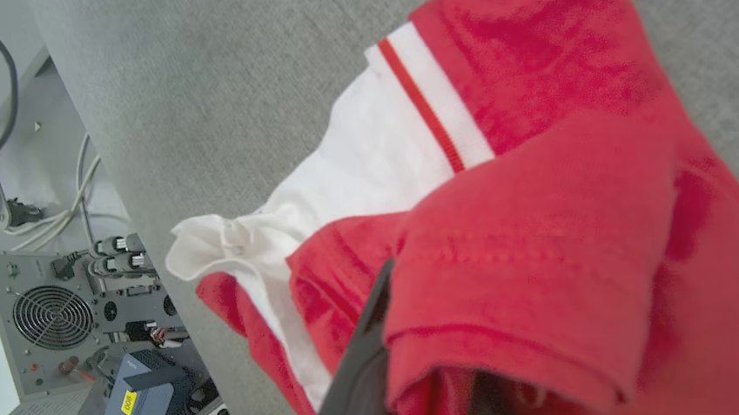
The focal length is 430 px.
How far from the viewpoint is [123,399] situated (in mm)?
514

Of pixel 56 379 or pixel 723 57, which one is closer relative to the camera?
pixel 723 57

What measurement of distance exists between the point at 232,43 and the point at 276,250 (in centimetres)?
10.9

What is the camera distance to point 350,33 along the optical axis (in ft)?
0.580

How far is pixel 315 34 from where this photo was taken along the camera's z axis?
186 mm

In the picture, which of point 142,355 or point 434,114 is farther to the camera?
point 142,355

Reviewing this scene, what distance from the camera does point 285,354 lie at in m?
0.152

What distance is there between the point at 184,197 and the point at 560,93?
0.178 m

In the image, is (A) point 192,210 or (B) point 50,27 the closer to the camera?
(A) point 192,210

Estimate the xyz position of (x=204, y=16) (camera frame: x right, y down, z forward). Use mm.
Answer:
(-79, -92, 221)

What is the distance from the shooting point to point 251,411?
0.192 metres

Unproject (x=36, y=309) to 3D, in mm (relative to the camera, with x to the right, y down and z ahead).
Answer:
(-538, 165, 713)

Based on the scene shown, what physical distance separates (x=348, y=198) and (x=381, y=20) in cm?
7.2

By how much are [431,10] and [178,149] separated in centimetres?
14.6

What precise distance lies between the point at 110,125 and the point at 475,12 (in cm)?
21.9

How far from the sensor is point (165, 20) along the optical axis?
0.774ft

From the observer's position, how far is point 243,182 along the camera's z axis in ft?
0.650

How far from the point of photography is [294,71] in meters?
0.189

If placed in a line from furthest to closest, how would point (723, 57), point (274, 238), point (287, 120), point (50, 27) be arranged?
point (50, 27) → point (287, 120) → point (274, 238) → point (723, 57)

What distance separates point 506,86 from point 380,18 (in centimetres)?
6.6

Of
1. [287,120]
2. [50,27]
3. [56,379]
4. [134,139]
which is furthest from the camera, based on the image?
[56,379]

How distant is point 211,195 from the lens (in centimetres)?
20.8

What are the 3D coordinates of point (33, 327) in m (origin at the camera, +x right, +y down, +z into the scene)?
(-0.533, 0.191, 0.697)
